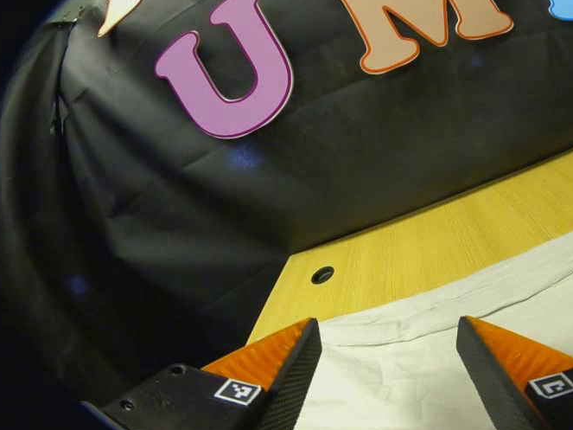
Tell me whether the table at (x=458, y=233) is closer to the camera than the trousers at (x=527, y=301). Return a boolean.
false
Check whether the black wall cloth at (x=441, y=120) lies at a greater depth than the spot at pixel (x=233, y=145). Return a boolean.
false
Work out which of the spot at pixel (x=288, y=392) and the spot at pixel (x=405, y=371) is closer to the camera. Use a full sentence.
From the camera's viewpoint, the closer of the spot at pixel (x=288, y=392) and the spot at pixel (x=405, y=371) is the spot at pixel (x=288, y=392).
